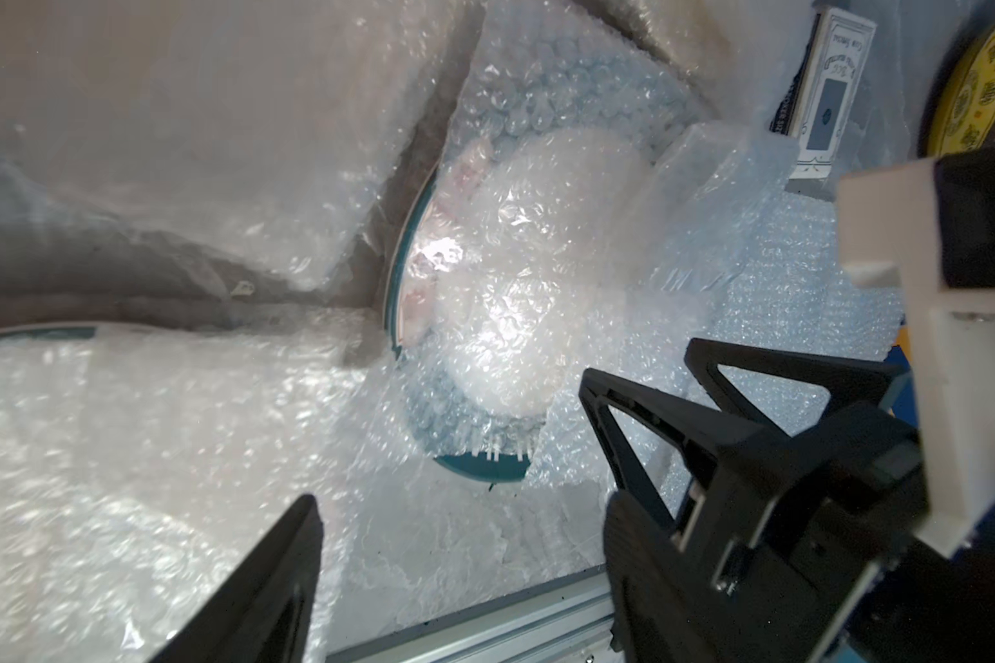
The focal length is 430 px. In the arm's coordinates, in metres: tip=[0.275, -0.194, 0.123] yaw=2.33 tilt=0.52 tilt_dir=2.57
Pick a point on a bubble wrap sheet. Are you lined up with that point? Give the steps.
Bubble wrap sheet: at (78, 476)
Spot straight below the gripper: (379, 378)
Gap right in the picture ≈ -0.086 m
Gap up in the picture ≈ -0.015 m
Picture right, in the arm's axes = (cos(yaw), sin(yaw)) = (cos(2.33), sin(2.33)) = (-0.688, 0.725)
Picture up, in the arm's axes = (-sin(yaw), cos(yaw)) = (-0.725, -0.688)
Move = gap right × picture right + gap up × picture up = -0.086 × (-0.688, 0.725) + (-0.015) × (-0.725, -0.688) = (0.070, -0.052) m
New position = tip + move = (0.275, -0.194) + (0.070, -0.052) = (0.345, -0.246) m
Length of the move = √(0.070² + (-0.052)²) = 0.087 m
Lined up (within 0.02 m)? 0.087 ≥ 0.02, so no
